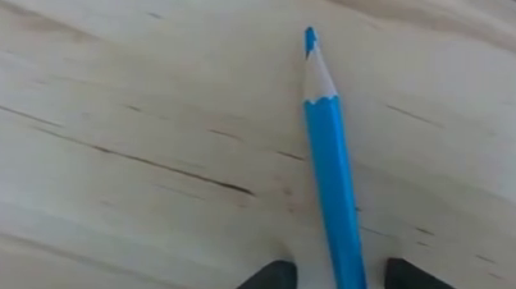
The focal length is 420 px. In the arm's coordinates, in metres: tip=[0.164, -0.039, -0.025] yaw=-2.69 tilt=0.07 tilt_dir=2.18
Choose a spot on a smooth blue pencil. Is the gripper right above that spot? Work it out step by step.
Smooth blue pencil: pixel (322, 101)
Where the gripper would land: (333, 273)
Error right in the image ≈ -0.005 m
Error up in the image ≈ 0.046 m
Image right, in the arm's axes = (cos(yaw), sin(yaw)) = (cos(-2.69), sin(-2.69)) = (-0.900, -0.436)
Image up, in the arm's axes = (-sin(yaw), cos(yaw)) = (0.436, -0.900)
Move = error right × image right + error up × image up = -0.005 × (-0.900, -0.436) + 0.046 × (0.436, -0.900) = (0.025, -0.039) m
Target = tip + move = (0.164, -0.039) + (0.025, -0.039) = (0.189, -0.078) m
Length of the move = √(0.025² + (-0.039)²) = 0.046 m
Lined up (within 0.02 m)? 0.046 ≥ 0.02, so no
